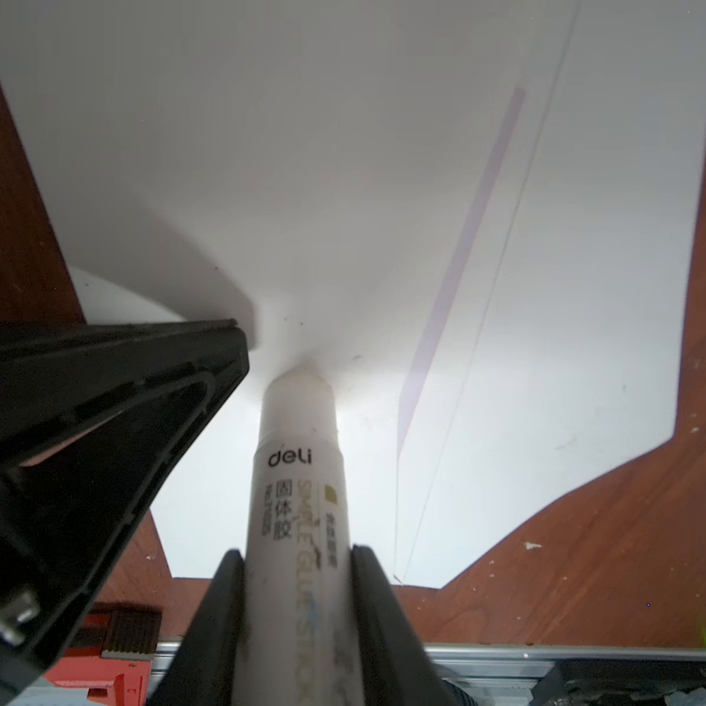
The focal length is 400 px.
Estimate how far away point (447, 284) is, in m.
0.103
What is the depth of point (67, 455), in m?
0.103
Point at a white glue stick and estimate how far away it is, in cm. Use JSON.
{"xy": [299, 645], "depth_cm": 6.7}
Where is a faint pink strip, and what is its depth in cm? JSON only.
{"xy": [452, 280], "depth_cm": 10.3}
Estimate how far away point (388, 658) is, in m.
0.062
